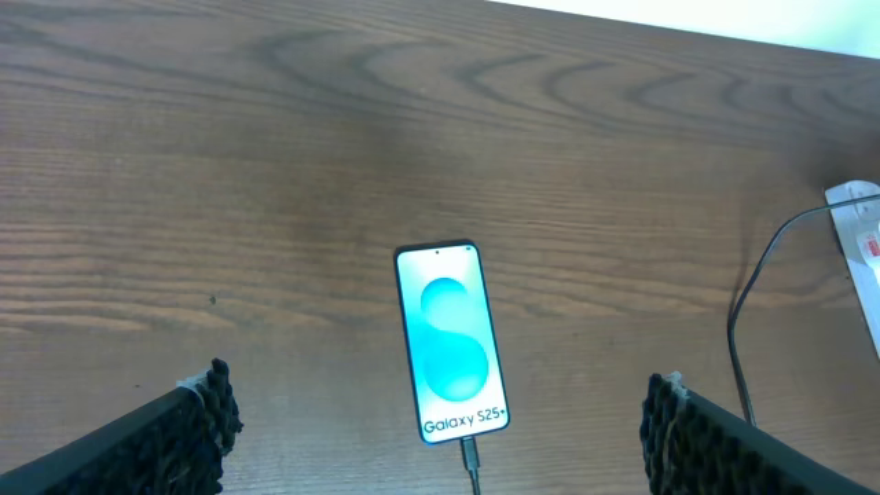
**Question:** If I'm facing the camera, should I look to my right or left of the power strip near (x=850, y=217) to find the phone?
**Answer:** Right.

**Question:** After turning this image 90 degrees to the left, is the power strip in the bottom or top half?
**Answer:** Top.

